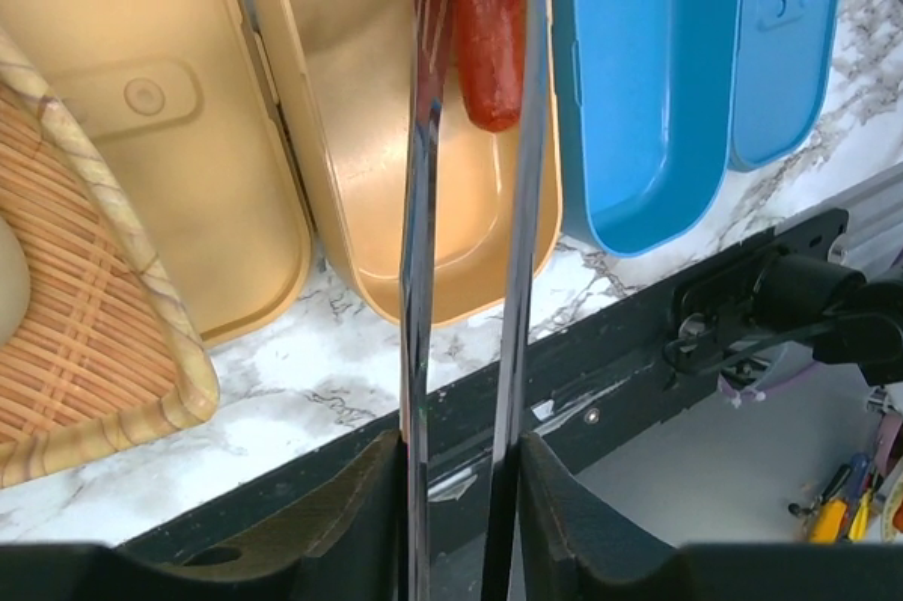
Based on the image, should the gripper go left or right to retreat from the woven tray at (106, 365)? right
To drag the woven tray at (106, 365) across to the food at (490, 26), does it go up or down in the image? up
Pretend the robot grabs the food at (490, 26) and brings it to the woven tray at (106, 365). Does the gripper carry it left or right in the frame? left
